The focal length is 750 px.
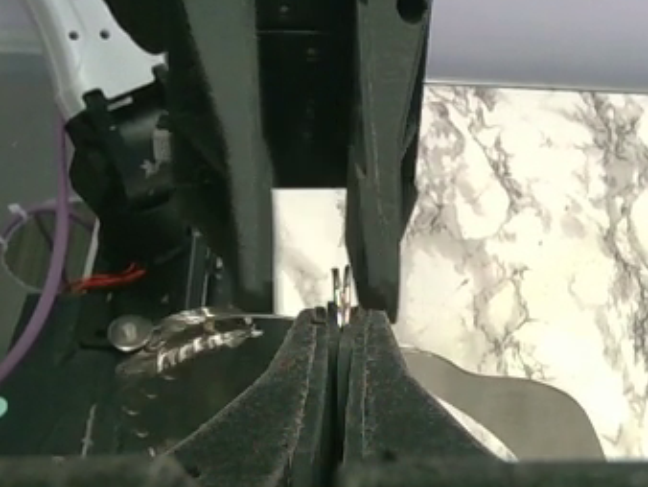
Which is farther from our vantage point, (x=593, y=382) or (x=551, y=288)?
(x=551, y=288)

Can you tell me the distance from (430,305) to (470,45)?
1.164 ft

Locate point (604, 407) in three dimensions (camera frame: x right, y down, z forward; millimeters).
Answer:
(197, 115, 513)

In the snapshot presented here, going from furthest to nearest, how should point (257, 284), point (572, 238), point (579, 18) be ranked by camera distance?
1. point (579, 18)
2. point (572, 238)
3. point (257, 284)

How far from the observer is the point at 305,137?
23.0 centimetres

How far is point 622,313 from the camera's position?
571mm

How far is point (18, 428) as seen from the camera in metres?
0.485

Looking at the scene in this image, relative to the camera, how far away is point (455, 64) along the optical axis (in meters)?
0.815

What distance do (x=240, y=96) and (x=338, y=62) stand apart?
5.2cm

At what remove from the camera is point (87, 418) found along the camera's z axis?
1.615 feet

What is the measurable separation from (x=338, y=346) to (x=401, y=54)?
3.70 inches

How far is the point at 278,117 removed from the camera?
22.7cm

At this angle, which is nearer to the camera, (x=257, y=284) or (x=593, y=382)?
(x=257, y=284)

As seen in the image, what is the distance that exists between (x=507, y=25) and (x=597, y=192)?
224 millimetres

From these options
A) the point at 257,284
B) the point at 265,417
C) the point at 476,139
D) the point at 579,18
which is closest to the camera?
the point at 265,417

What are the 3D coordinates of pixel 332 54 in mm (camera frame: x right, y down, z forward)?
(3, -55, 219)

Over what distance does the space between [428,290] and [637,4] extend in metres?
0.425

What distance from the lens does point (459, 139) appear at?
2.319 feet

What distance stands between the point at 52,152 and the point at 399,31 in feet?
1.759

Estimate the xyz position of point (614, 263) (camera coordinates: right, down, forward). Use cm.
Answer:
(24.1, 1.7, 60.6)

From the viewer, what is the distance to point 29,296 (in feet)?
1.823

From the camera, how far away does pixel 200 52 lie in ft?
0.591

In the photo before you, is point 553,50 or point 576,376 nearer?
point 576,376
